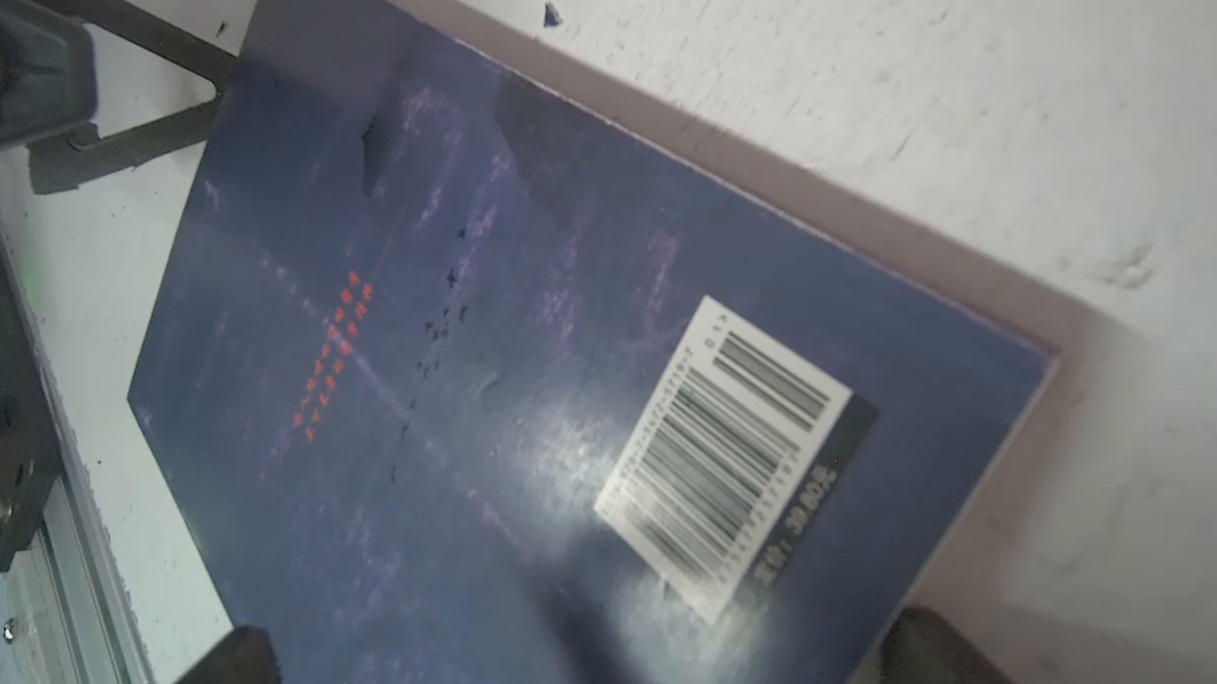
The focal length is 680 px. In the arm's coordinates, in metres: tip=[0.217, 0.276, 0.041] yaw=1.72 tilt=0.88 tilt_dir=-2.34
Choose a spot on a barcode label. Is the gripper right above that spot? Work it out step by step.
Barcode label: at (743, 410)
Where the gripper would land: (598, 622)
Error right in the image ≈ 0.027 m
Error up in the image ≈ 0.032 m
Image right, in the arm's axes = (cos(yaw), sin(yaw)) = (cos(1.72), sin(1.72)) = (-0.149, 0.989)
Image up, in the arm's axes = (-sin(yaw), cos(yaw)) = (-0.989, -0.149)
Move = error right × image right + error up × image up = 0.027 × (-0.149, 0.989) + 0.032 × (-0.989, -0.149) = (-0.036, 0.022) m
New position = tip + move = (0.217, 0.276) + (-0.036, 0.022) = (0.181, 0.298) m
Distance to move = √((-0.036)² + 0.022²) = 0.042 m
Lined up (within 0.02 m)? 0.042 ≥ 0.02, so no
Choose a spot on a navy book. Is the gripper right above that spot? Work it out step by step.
Navy book: at (575, 448)
Where the gripper would land: (598, 622)
Error right in the image ≈ -0.003 m
Error up in the image ≈ 0.026 m
Image right, in the arm's axes = (cos(yaw), sin(yaw)) = (cos(1.72), sin(1.72)) = (-0.149, 0.989)
Image up, in the arm's axes = (-sin(yaw), cos(yaw)) = (-0.989, -0.149)
Move = error right × image right + error up × image up = -0.003 × (-0.149, 0.989) + 0.026 × (-0.989, -0.149) = (-0.025, -0.007) m
New position = tip + move = (0.217, 0.276) + (-0.025, -0.007) = (0.192, 0.269) m
Distance to move = √((-0.025)² + (-0.007)²) = 0.026 m
Lined up (within 0.02 m)? 0.026 ≥ 0.02, so no
